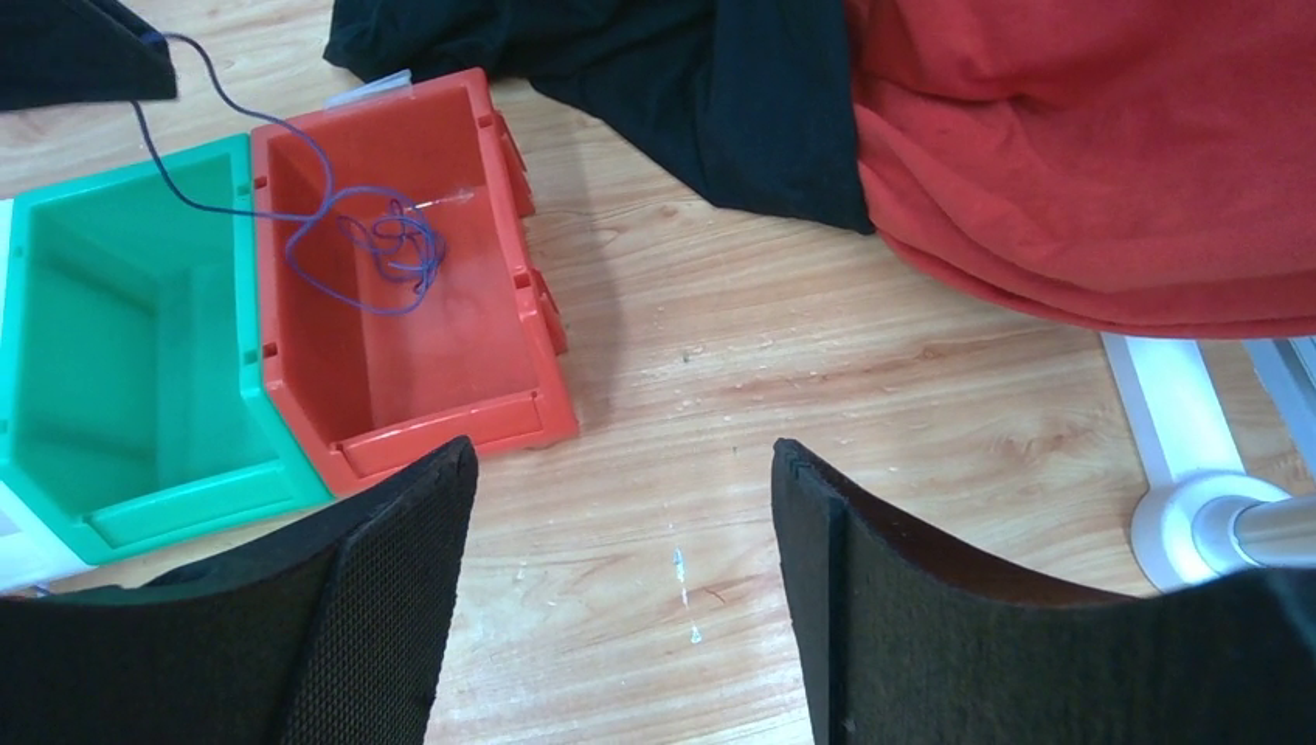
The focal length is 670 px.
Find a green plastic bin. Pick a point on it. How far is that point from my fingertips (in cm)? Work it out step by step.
Where the fingertips would meet: pixel (625, 456), depth ≈ 14.9 cm
Green plastic bin: pixel (152, 457), depth ≈ 35.3 cm
Forward = object depth − fingertip depth = 35.3 − 14.9 = 20.4 cm
Right of the fingertips ≈ -26.1 cm
Down from the fingertips ≈ 2.8 cm
Distance = √(forward² + right² + down²) = √(20.4² + (-26.1)² + 2.8²) = 33.2 cm
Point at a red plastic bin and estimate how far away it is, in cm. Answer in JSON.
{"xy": [385, 384], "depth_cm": 35.8}
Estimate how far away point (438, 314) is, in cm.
36.9
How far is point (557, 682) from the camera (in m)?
0.305
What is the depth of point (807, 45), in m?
0.304
